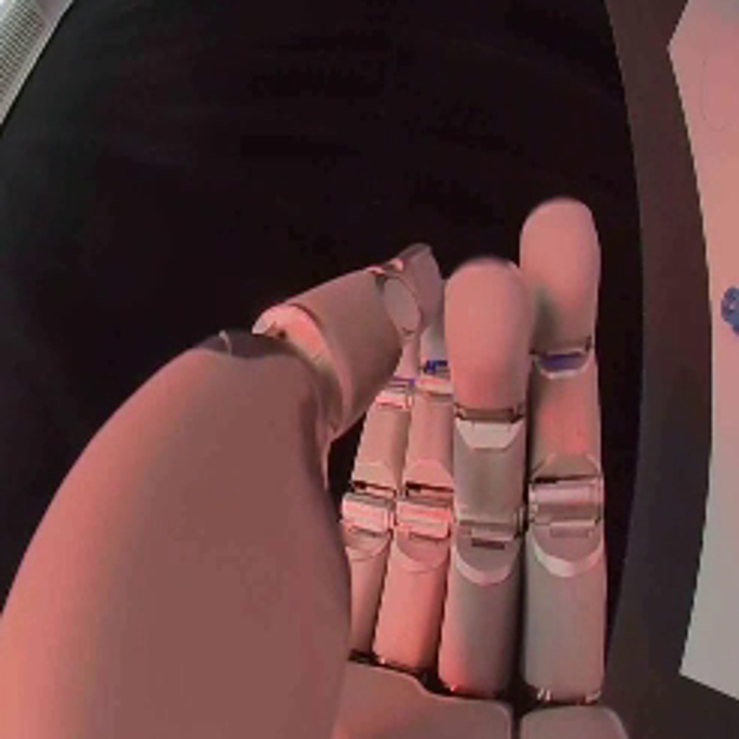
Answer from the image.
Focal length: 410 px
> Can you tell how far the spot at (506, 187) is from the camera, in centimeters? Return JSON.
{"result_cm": 69.2}
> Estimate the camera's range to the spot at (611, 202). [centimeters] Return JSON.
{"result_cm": 66.4}
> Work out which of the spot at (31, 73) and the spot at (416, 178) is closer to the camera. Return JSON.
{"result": "spot at (416, 178)"}
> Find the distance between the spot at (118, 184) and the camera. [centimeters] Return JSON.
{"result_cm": 83.0}
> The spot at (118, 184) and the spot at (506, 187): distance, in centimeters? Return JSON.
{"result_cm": 84.7}
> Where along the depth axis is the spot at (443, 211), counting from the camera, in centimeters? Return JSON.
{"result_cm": 69.3}
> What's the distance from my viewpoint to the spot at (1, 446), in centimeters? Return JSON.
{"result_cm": 68.6}
